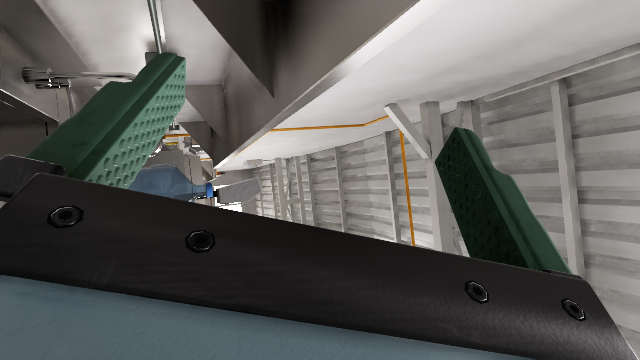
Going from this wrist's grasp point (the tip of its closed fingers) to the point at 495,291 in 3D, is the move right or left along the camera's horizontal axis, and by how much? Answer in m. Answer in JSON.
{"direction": "right", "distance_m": 0.032}

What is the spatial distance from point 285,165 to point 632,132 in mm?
6732

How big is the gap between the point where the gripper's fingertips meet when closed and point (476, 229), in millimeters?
74

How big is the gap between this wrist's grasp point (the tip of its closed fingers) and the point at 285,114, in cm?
65.2

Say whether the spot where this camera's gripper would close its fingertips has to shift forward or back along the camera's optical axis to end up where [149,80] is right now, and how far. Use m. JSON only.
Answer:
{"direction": "back", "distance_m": 0.034}

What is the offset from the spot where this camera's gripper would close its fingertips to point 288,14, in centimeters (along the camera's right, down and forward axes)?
(-5.8, -27.1, 49.9)

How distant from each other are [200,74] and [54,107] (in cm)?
52.4

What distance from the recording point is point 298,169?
24.132ft

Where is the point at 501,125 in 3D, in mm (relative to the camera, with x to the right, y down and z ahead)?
(1385, -416, 2744)

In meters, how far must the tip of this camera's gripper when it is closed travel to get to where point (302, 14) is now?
0.496

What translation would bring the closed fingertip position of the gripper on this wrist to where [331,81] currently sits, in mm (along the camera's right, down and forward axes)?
(17, -124, 402)

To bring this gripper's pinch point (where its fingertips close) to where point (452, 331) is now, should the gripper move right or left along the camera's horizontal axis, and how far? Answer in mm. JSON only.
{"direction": "right", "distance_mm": 21}

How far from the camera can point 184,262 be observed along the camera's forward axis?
56mm

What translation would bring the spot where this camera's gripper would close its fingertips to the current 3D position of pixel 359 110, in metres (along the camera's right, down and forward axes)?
(0.302, -0.506, 2.610)

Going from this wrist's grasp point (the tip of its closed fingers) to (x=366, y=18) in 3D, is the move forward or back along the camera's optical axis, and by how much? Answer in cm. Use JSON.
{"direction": "forward", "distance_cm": 24.7}

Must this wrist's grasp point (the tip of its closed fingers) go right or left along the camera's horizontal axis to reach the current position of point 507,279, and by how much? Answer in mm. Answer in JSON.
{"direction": "right", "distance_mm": 36}

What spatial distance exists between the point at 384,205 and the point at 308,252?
4.976m

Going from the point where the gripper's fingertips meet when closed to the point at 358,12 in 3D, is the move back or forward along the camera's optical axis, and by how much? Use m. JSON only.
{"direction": "forward", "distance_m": 0.262}

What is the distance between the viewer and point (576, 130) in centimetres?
222.3

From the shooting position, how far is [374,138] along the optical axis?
4.936 metres
